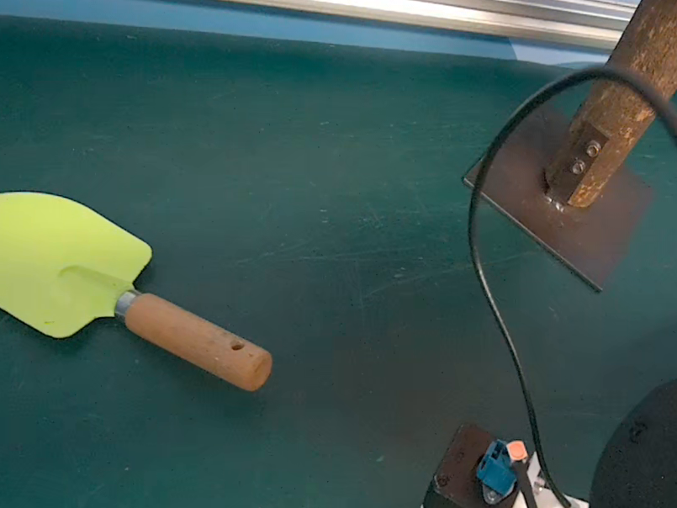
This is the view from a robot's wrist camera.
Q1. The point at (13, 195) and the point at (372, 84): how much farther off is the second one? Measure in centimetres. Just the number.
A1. 10.0

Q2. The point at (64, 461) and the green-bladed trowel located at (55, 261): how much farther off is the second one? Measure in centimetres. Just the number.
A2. 5.0

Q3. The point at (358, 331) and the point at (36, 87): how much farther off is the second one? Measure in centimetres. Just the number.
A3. 6.1

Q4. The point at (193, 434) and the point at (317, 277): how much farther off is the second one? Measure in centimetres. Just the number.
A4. 5.9

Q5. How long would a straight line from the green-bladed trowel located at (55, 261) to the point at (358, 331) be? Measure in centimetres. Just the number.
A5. 16.8

